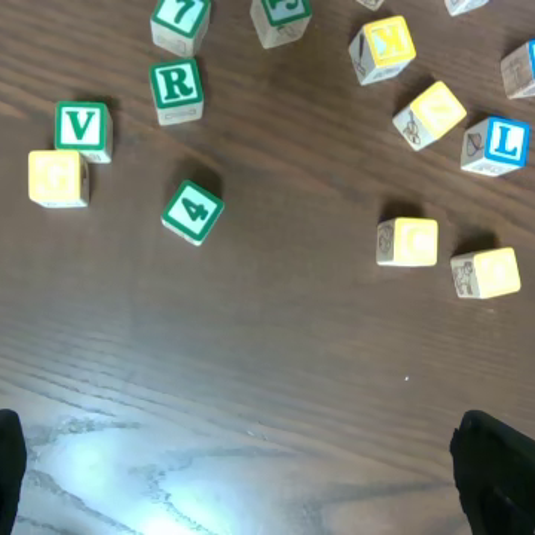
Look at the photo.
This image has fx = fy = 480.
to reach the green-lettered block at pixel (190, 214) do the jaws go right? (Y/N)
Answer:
N
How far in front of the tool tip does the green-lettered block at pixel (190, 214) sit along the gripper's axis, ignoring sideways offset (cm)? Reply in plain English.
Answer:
The forward offset of the green-lettered block at pixel (190, 214) from the gripper's fingertips along the gripper's pointing direction is 21.3 cm.
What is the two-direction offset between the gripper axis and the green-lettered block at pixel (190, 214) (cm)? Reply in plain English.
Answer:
To line the gripper up with the green-lettered block at pixel (190, 214) in its own frame, it should move 2.7 cm left and 3.0 cm down.
